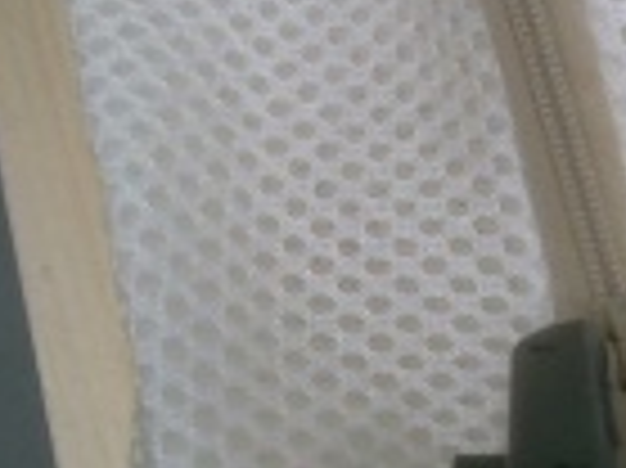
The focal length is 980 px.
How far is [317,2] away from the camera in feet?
0.392

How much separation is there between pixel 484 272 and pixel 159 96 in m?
0.041

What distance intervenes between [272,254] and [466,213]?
0.069 feet

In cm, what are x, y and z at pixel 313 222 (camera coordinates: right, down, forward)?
(0.0, -0.1, 10.8)

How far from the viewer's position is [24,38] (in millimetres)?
178

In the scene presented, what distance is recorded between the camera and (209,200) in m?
0.111

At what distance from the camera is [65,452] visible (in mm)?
159

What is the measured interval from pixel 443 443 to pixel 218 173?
38mm

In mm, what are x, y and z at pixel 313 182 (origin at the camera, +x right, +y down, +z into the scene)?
(1, -5, 110)

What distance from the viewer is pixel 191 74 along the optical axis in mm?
117

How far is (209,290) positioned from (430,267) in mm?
23

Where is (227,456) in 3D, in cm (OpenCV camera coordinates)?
(-0.8, 2.3, 10.2)

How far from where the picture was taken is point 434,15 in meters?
0.114

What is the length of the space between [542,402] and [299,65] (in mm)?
53

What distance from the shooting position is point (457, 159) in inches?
4.24

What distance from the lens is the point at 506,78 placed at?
10.7 cm

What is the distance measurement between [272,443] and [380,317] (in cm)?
1.7

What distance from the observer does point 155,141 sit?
0.375 ft
